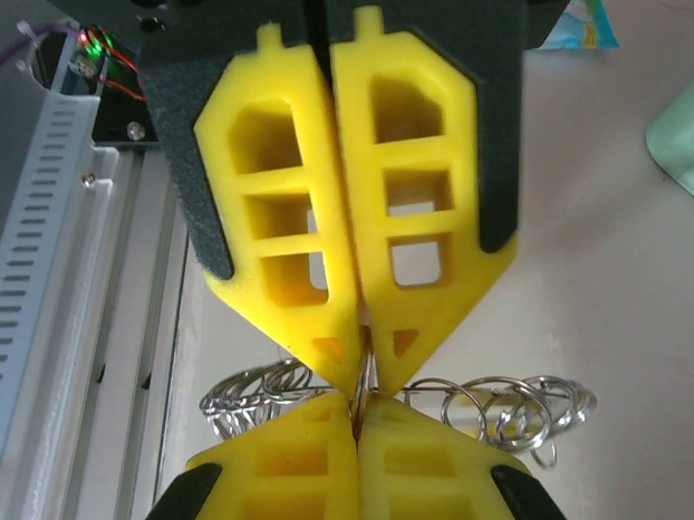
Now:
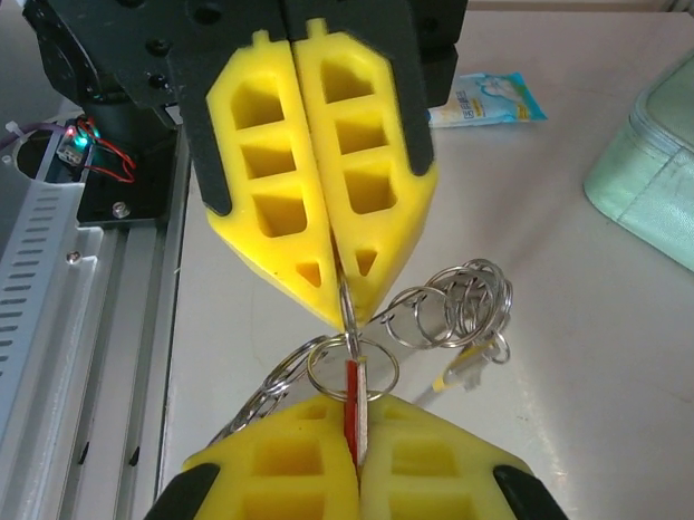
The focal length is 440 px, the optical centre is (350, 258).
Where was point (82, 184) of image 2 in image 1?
[97, 98]
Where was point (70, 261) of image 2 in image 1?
[86, 184]
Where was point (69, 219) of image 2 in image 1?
[85, 137]
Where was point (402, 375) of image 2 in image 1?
hidden
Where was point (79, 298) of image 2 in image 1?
[95, 222]
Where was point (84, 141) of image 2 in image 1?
[96, 50]
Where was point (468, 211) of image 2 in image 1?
hidden
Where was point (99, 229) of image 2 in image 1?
[115, 150]
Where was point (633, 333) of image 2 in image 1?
[665, 307]
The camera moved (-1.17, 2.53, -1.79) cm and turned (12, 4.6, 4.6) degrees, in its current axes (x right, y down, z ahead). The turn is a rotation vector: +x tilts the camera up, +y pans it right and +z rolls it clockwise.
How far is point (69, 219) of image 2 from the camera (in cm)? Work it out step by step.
Same point in image 1: (85, 137)
Lens distortion: small
With the camera's turn undone = (85, 137) rotated by (-12, -4.6, -4.6) degrees = (38, 251)
Shift in y = 251 - 219 = 32 px
Pixels from centre = 251 - 258 = -7 px
Depth = (focal length * move down - pixels from centre * move ahead) / shift = (440 * 2.53 - (-7) * (-1.79)) / 32 = (1113.2 - 12.53) / 32 = 1100.67 / 32 = 34.4 cm
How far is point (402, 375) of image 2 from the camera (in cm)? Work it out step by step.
Same point in image 1: hidden, so can't triangulate
Depth by eye ≈ 29.7 cm
